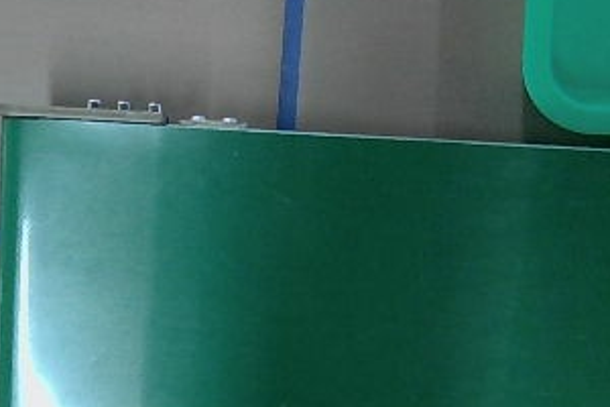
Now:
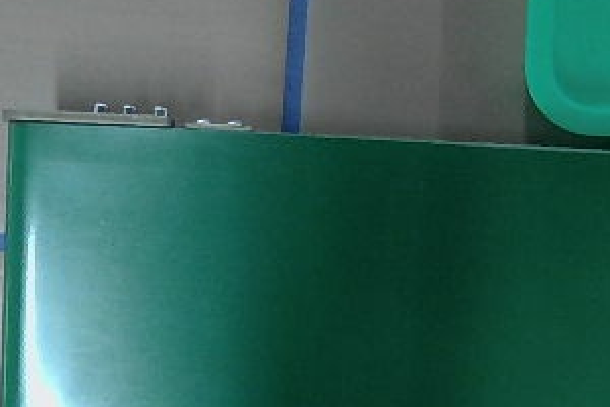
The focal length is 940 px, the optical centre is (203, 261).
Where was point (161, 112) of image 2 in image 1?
[155, 109]
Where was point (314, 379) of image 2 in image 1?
[308, 379]
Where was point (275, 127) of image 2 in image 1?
[271, 124]
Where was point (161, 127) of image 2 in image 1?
[155, 123]
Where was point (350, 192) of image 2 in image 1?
[346, 190]
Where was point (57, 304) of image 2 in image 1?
[50, 302]
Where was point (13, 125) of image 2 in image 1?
[6, 120]
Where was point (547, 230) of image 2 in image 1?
[545, 230]
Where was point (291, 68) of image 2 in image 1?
[287, 64]
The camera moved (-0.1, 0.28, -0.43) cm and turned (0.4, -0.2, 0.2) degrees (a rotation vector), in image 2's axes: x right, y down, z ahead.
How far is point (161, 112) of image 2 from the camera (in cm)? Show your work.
Match in image 1: (155, 109)
Lens distortion: small
With the camera's turn undone = (155, 109) rotated by (-0.4, 0.2, -0.2) degrees = (158, 116)
Disparity in y = 116 − 112 = 4 px, too small to triangulate
Depth ≈ 45.3 cm
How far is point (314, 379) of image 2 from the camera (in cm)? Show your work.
Match in image 1: (308, 379)
Lens distortion: small
With the camera's turn undone = (308, 379) rotated by (-0.4, 0.2, -0.2) degrees = (312, 385)
Disparity in y = 385 − 379 = 6 px, too small to triangulate
Depth ≈ 45.3 cm
